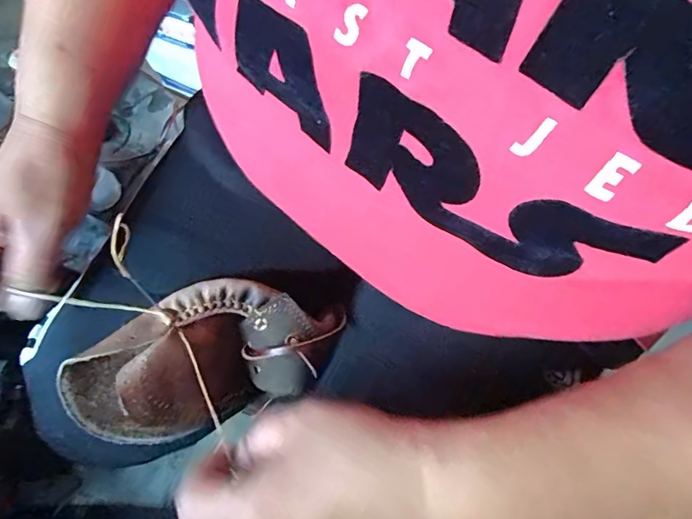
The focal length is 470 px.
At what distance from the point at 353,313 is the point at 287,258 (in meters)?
0.06

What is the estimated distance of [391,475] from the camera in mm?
201

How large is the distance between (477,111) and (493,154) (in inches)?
0.54

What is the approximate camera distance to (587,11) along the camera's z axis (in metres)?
0.11

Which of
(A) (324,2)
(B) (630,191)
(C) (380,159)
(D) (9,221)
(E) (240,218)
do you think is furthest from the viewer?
(E) (240,218)

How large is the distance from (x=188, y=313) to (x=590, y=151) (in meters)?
0.24

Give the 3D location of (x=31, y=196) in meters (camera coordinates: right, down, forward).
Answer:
(-0.175, -0.035, 0.272)

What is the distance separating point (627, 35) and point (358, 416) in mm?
181

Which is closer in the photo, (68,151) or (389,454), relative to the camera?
(389,454)

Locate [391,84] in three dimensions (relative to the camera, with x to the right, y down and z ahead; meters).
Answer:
(0.014, -0.055, 0.148)

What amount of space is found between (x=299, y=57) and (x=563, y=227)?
0.345 feet

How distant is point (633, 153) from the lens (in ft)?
0.40

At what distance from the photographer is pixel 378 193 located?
7.60 inches

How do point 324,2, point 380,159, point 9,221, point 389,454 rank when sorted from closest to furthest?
1. point 324,2
2. point 380,159
3. point 389,454
4. point 9,221

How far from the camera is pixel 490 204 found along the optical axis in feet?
0.50

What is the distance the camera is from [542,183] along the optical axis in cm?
13.6

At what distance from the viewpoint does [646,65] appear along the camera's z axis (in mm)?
111

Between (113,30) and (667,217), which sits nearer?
(667,217)

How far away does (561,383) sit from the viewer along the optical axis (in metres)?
0.29

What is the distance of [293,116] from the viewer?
7.81 inches

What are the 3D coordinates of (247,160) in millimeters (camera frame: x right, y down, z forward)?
(-55, -56, 267)

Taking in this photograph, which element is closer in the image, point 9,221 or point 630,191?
point 630,191

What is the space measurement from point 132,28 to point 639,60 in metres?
0.29
